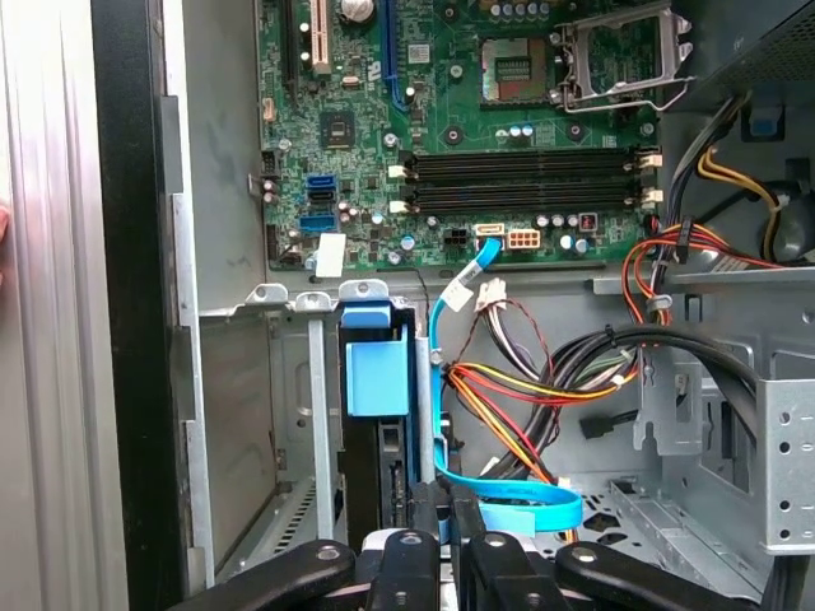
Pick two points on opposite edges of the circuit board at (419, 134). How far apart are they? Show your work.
Actual span ~ 24.3 cm
Edge pixels: (261, 134), (655, 134)
Span in the image = 655 - 261 = 394 px
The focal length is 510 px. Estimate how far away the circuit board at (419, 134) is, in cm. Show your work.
Depth = focal length * actual span / span in the image = 510 * 24.3 / 394 = 31.5 cm
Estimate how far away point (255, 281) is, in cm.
30.1
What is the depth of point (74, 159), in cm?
33.6
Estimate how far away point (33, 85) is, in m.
0.34
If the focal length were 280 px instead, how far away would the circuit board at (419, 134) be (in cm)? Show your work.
Depth = focal length * actual span / span in the image = 280 * 24.3 / 394 = 17.3 cm
